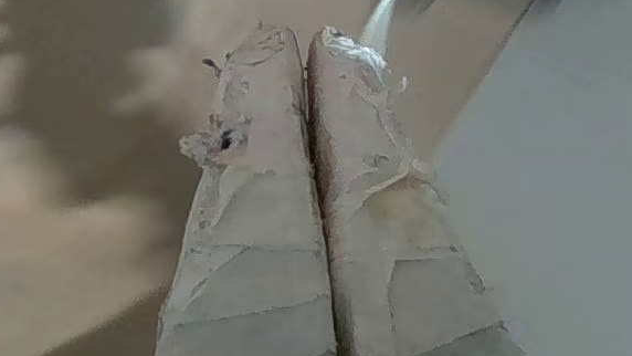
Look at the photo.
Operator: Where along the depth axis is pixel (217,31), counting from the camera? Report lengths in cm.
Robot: About 55.4 cm from the camera.
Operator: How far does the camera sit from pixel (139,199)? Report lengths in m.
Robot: Estimated at 0.587 m.
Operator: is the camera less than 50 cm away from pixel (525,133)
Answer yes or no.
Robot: No.
